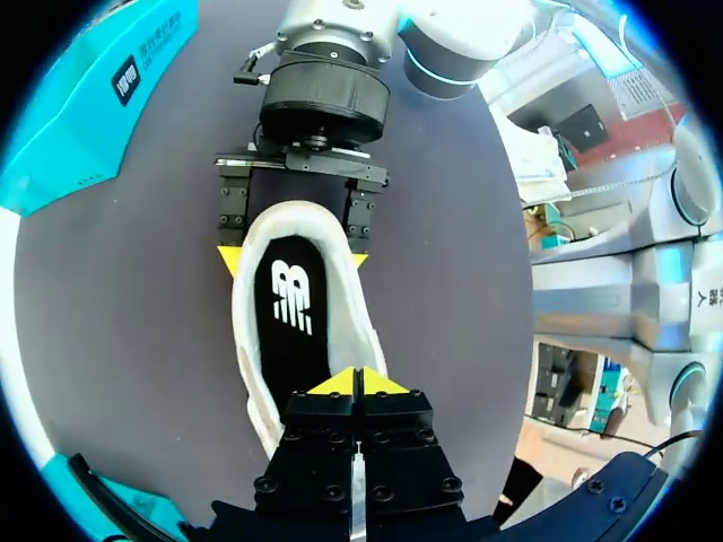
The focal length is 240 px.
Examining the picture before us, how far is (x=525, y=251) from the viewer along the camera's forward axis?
36.7 centimetres

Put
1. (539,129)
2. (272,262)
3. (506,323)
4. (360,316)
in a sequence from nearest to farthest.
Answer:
(360,316), (272,262), (506,323), (539,129)

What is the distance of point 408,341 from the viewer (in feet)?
0.854

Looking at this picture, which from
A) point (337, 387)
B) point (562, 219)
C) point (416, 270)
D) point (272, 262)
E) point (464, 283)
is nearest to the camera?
point (337, 387)

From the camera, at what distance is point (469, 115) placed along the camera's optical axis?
0.353m

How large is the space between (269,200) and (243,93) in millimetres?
168

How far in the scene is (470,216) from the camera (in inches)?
12.39

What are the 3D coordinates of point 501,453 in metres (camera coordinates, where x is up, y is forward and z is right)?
(-0.365, 0.326, 0.292)

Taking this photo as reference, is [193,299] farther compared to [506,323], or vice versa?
[506,323]

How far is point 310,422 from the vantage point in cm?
7.2

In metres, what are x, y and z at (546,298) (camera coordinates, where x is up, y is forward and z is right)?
(-0.066, 0.552, 0.557)

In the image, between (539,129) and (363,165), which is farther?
(539,129)

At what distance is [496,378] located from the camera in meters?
0.316

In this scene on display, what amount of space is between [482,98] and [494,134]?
124 mm

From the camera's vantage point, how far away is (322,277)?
0.191m

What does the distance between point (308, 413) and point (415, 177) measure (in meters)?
0.289

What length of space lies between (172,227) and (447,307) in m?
0.326

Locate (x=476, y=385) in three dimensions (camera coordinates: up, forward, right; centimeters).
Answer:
(-16.2, 29.8, 17.3)

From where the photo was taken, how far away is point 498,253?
33.3 cm

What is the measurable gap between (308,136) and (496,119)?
142.4cm

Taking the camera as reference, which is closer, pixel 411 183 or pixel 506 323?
pixel 411 183

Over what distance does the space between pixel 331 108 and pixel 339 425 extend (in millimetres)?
129

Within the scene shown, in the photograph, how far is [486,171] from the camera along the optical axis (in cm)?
34.5
